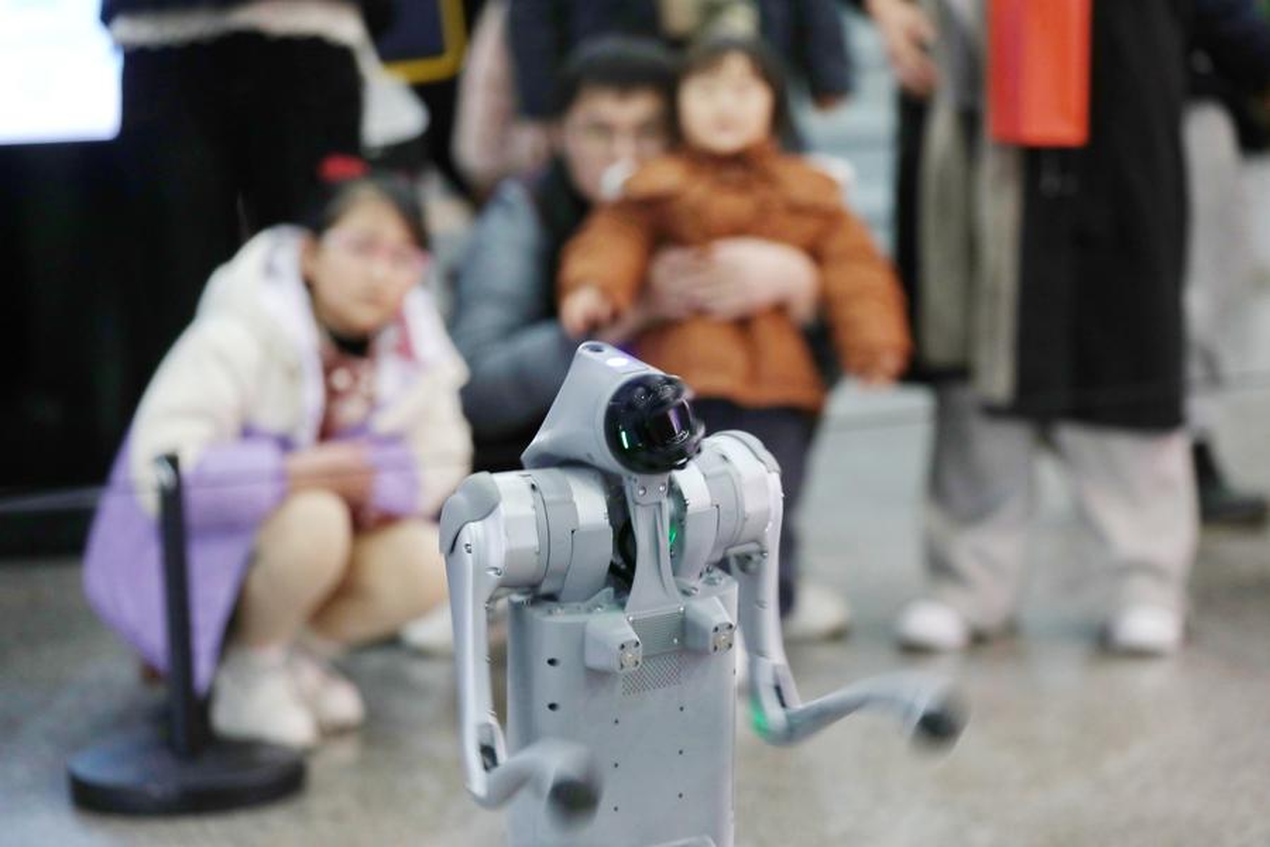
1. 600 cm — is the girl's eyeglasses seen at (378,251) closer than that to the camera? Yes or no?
yes
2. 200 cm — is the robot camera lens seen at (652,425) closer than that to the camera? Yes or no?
no
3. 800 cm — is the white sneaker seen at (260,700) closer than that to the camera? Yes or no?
yes
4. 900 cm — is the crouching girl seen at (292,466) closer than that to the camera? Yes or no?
yes
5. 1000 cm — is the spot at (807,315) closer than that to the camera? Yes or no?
yes
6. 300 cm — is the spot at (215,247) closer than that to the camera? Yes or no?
no
